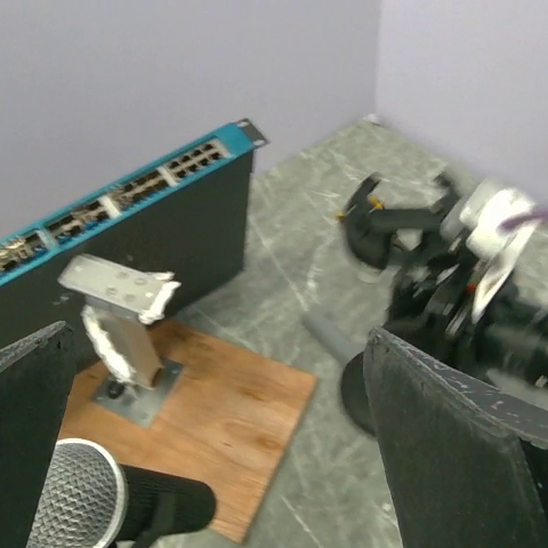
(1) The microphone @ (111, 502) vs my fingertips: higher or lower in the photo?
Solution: The microphone @ (111, 502) is lower in the photo.
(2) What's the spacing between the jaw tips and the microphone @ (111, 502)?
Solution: It measures 11.6cm.
